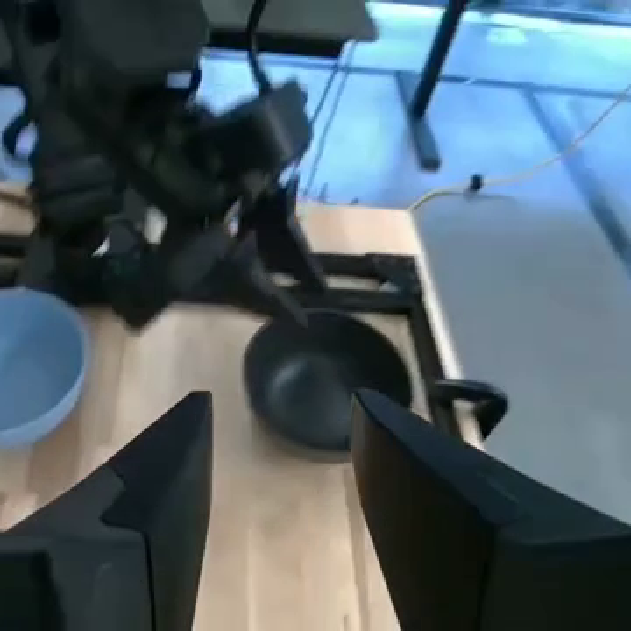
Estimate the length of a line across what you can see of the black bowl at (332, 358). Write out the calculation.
Physical size: about 13.9 cm
Opposite edges: (264, 422), (378, 333)
Apparent size = sqrt((378 - 264)^2 + (422 - 333)^2) = 145 px
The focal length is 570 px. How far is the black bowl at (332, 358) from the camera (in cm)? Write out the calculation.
Depth = focal length * physical size / apparent size = 570 * 13.9 / 145 = 54.6 cm
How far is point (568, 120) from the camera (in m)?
2.810
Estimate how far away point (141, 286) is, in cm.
30.4
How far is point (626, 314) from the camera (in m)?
1.935
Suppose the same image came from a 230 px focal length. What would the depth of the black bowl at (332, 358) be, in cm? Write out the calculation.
Depth = focal length * physical size / apparent size = 230 * 13.9 / 145 = 22.0 cm
